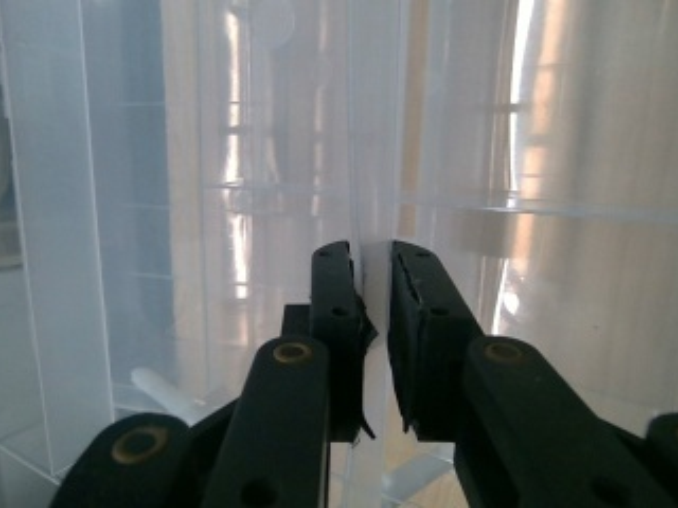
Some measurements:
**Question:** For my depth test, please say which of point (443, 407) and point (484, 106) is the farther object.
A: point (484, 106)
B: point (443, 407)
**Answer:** A

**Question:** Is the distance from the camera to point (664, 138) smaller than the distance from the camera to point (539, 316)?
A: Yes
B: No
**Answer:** A

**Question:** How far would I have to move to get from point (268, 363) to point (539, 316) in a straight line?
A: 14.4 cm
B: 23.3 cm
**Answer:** B

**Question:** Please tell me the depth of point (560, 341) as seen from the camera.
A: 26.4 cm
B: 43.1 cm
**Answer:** A

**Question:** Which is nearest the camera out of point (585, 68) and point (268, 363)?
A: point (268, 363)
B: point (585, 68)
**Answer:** A

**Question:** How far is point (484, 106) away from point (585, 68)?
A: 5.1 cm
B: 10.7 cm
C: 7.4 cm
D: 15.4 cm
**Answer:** A

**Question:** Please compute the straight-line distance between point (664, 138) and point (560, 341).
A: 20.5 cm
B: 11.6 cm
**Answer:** B

